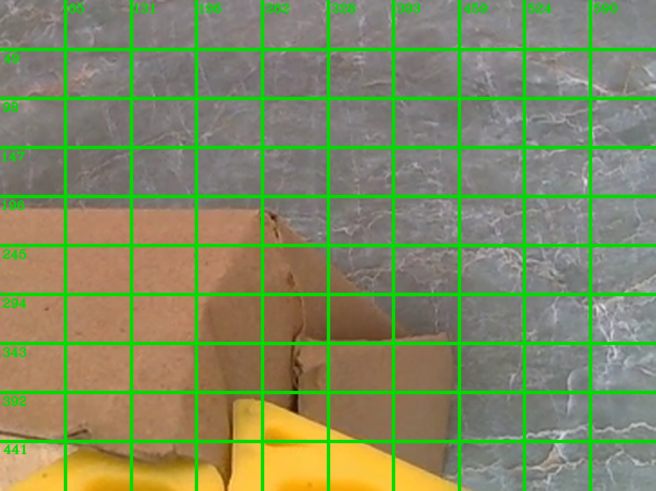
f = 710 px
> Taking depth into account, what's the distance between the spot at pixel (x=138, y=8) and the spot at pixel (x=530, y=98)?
~0.173 m.
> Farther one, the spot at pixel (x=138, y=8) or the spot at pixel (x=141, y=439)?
The spot at pixel (x=138, y=8).
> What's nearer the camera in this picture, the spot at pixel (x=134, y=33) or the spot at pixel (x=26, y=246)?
The spot at pixel (x=26, y=246).
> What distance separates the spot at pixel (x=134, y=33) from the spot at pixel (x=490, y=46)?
~0.154 m.
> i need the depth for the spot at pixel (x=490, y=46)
~0.261 m.
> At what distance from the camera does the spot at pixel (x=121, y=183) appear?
~0.301 m.
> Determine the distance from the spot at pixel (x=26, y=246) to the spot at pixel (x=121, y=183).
~0.195 m.
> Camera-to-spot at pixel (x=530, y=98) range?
~0.257 m.
